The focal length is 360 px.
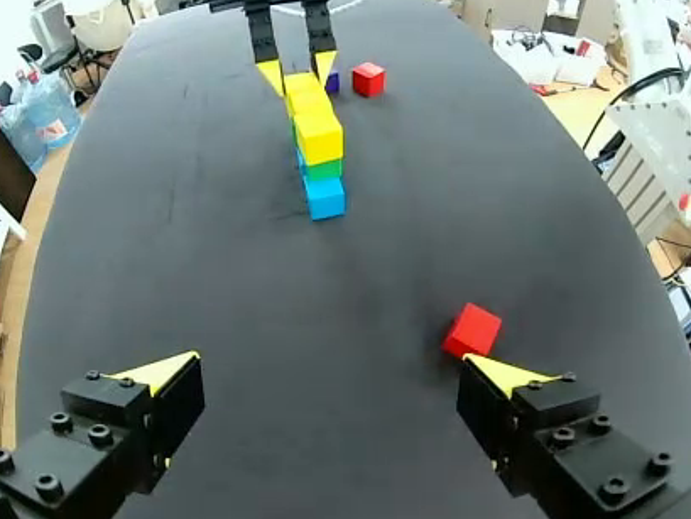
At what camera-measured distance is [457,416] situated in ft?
0.77

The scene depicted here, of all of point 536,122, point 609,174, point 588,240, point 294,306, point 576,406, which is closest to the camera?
point 576,406

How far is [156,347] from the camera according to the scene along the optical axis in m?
0.26

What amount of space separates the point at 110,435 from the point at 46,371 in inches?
11.41

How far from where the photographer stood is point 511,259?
299mm

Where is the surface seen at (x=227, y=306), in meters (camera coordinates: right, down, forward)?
(-0.096, 0.040, 0.278)

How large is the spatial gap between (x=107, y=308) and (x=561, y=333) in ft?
1.32

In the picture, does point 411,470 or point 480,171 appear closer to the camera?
point 411,470

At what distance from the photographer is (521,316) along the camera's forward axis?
0.891 feet

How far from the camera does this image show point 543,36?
1.66 metres

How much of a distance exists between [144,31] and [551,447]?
0.90 meters

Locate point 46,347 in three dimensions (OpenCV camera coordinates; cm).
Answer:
(-28.6, 9.3, 24.7)

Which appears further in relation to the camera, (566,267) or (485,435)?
(566,267)

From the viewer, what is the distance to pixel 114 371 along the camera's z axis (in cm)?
24.4

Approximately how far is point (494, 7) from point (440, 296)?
2105 mm

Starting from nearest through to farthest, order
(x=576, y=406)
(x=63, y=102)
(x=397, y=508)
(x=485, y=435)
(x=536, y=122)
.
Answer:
(x=576, y=406) → (x=485, y=435) → (x=397, y=508) → (x=536, y=122) → (x=63, y=102)

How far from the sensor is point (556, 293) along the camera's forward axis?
0.921ft

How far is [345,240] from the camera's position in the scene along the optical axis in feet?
1.01

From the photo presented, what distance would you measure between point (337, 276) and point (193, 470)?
0.19m

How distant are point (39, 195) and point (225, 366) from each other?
1894mm

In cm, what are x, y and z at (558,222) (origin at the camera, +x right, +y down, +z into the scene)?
(21.9, -3.4, 31.8)

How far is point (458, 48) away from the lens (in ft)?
1.61

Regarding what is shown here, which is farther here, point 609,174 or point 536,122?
point 609,174
